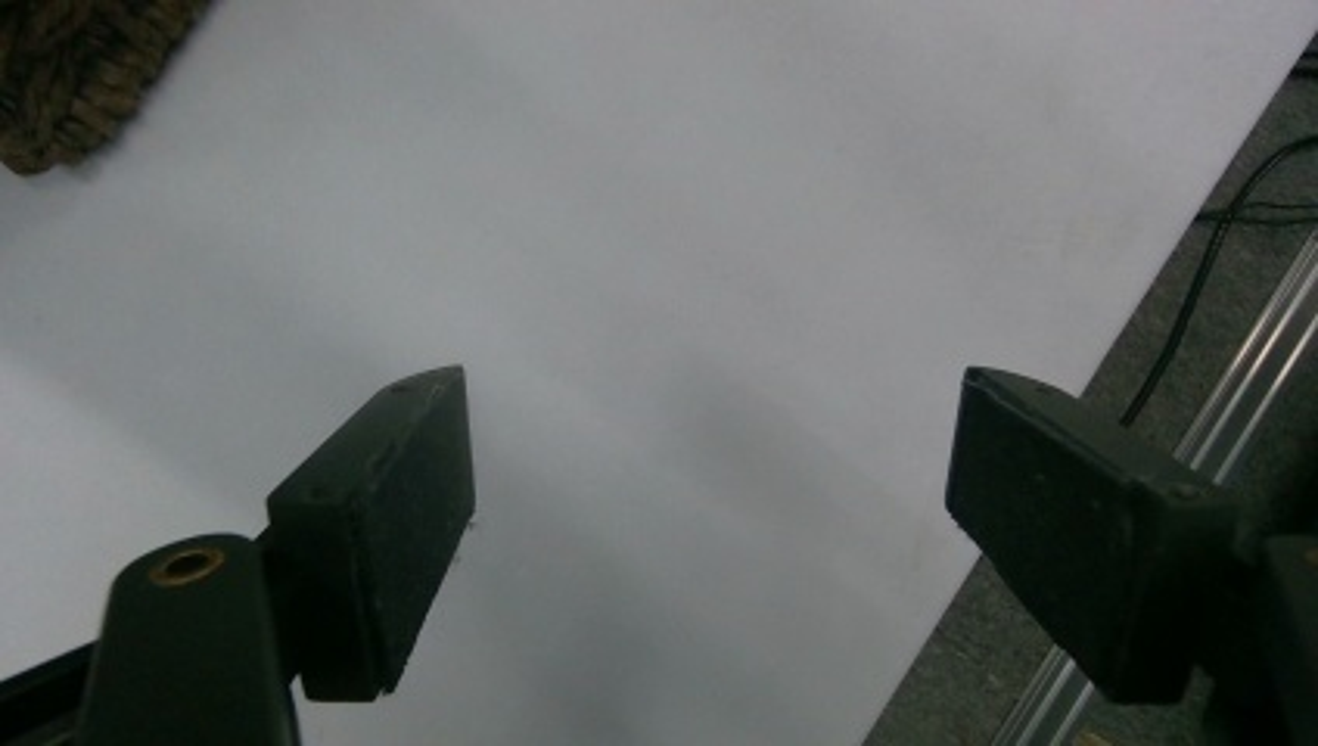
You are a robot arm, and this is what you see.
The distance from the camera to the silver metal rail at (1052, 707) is eighty-three centimetres.
